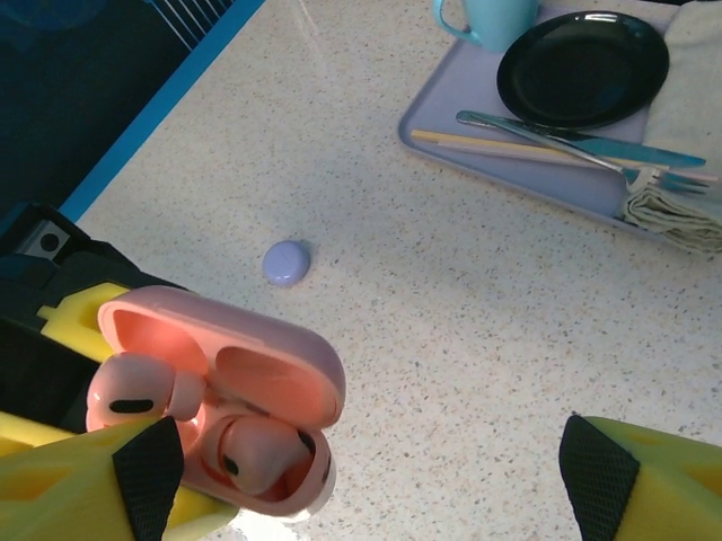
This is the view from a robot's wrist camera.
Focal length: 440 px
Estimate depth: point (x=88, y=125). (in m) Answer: 0.648 meters.
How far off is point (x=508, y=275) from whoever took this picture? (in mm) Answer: 389 millimeters.
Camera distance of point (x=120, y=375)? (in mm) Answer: 94 millimeters.
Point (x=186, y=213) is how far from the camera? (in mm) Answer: 553 millimeters.
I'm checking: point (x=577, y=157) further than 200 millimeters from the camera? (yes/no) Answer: Yes.
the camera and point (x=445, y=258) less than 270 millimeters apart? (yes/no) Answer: No.
